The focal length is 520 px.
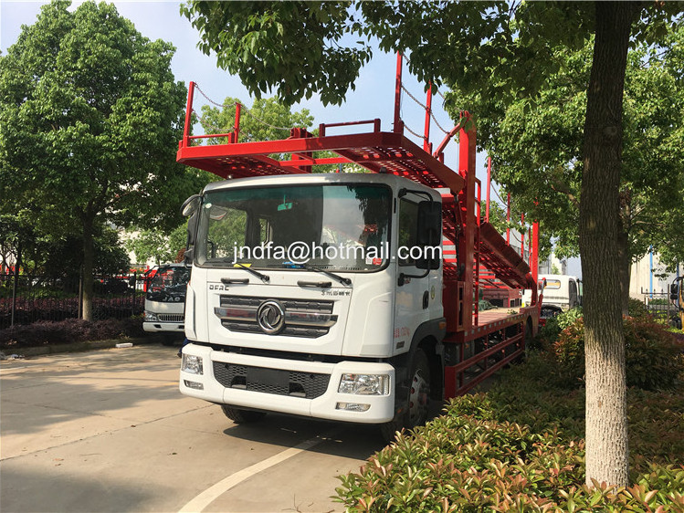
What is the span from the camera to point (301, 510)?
362 cm

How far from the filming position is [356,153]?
15.7 feet

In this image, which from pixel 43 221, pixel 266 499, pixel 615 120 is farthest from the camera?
pixel 43 221

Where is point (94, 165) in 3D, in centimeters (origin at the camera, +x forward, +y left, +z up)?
(1134, 544, 200)

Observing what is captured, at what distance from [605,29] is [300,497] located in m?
3.67

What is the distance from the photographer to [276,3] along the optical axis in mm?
3216

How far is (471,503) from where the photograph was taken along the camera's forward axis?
2631mm

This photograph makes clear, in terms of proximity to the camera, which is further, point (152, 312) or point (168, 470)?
point (152, 312)

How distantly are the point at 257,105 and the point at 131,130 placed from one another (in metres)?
13.7

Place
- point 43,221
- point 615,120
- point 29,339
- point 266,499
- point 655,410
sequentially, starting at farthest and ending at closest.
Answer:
point 43,221
point 29,339
point 655,410
point 266,499
point 615,120

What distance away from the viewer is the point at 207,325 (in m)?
4.93

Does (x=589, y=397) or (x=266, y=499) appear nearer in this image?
(x=589, y=397)

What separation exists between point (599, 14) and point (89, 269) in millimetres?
12036

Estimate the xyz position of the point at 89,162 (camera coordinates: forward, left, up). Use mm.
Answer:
(11113, 5426, 2035)

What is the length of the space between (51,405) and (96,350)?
540cm

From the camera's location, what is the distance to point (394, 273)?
175 inches

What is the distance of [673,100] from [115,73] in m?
11.9

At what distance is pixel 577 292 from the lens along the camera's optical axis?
21039 mm

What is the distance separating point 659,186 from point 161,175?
11.1 m

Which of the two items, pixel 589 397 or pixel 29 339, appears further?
pixel 29 339

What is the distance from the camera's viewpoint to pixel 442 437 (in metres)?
3.55

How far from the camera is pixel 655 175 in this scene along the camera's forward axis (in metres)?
10.3

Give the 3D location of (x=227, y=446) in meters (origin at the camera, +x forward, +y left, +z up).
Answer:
(4.98, 1.10, -1.83)
